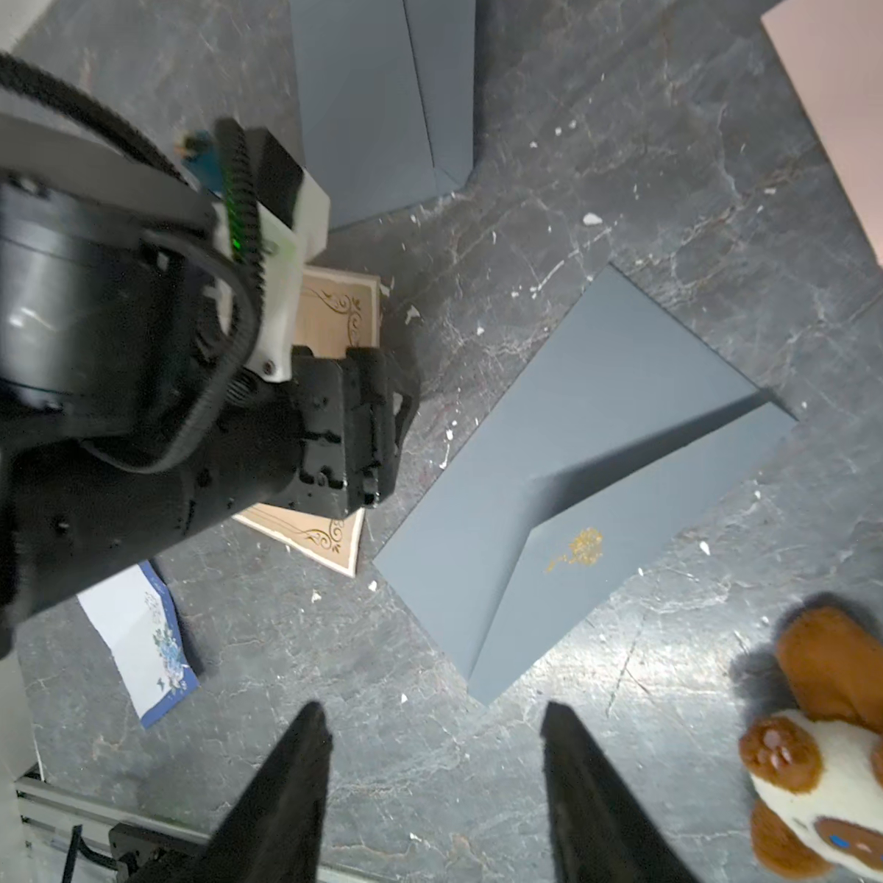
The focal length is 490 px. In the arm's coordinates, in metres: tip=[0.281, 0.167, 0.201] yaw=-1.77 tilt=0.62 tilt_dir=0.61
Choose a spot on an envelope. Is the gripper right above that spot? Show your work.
Envelope: at (588, 460)
Going straight down, the gripper lands at: (608, 530)
Gap right in the picture: about -0.011 m
Gap up in the picture: about 0.034 m
Picture right, in the arm's axes = (cos(yaw), sin(yaw)) = (cos(-1.77), sin(-1.77)) = (-0.198, -0.980)
Picture up, in the arm's axes = (-sin(yaw), cos(yaw)) = (0.980, -0.198)
Move = gap right * picture right + gap up * picture up = -0.011 * (-0.198, -0.980) + 0.034 * (0.980, -0.198) = (0.035, 0.004) m
Goal = tip + move = (0.281, 0.167) + (0.035, 0.004) = (0.316, 0.171) m
Length of the move = sqrt(0.035^2 + 0.004^2) = 0.035 m
Lined up (within 0.02 m)? 0.035 >= 0.02, so no
